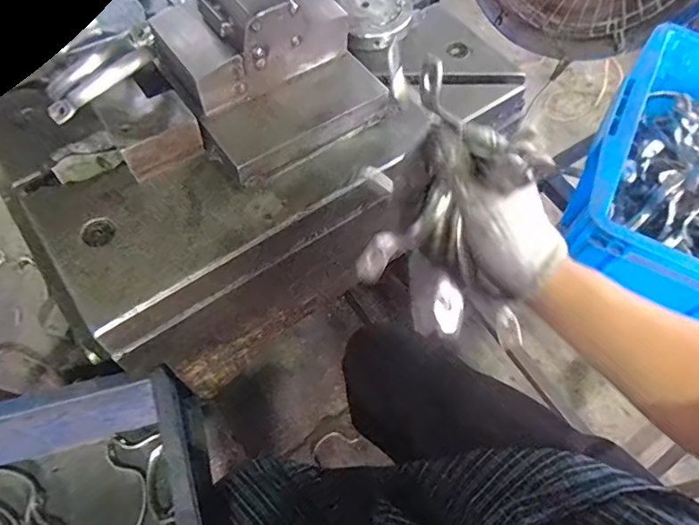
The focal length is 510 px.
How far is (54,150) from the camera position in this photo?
41.8cm

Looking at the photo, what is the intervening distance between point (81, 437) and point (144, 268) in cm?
29.1

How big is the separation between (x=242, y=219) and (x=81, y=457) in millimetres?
368

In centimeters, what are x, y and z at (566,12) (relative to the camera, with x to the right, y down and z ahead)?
(38.0, -43.7, 89.2)

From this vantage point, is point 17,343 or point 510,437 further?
point 17,343

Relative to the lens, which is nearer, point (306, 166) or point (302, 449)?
point (306, 166)

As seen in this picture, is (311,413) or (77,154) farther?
(311,413)

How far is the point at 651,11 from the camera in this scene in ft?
2.84

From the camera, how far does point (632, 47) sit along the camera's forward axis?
2.945 feet

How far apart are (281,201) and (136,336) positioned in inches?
5.88

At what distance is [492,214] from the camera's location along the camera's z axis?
296 millimetres

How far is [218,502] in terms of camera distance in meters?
0.51

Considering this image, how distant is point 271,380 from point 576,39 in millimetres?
886

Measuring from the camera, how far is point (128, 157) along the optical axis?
377 millimetres

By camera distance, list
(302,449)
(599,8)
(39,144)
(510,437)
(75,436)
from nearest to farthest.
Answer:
(39,144) → (510,437) → (75,436) → (599,8) → (302,449)

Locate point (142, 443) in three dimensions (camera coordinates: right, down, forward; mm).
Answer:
(-234, 204, 576)

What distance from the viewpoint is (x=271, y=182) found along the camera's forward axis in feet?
1.37

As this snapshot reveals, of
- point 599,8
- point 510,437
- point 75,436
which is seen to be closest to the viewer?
point 510,437

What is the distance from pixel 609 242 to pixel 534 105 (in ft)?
3.64

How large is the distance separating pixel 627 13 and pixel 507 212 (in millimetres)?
800

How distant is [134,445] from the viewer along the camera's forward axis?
1.877ft

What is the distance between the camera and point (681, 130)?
0.58 metres

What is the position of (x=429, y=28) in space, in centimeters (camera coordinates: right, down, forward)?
(8.0, -23.6, 51.2)
